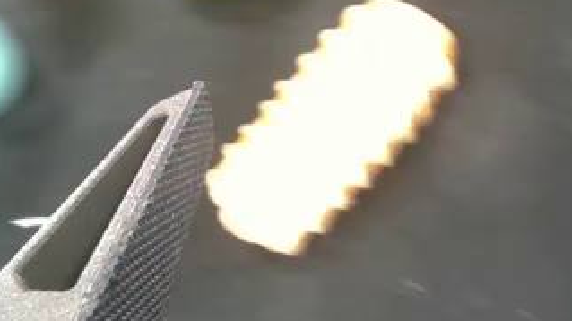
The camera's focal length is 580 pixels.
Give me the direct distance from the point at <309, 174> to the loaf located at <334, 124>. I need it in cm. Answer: Roughly 3 cm
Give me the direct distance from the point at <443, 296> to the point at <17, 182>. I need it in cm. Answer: Roughly 25 cm
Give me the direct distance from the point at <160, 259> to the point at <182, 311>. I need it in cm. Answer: Roughly 21 cm
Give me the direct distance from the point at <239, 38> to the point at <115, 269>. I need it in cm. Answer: Roughly 28 cm
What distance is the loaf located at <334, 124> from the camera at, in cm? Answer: Roughly 29 cm
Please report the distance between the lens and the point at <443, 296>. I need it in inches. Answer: Roughly 11 in
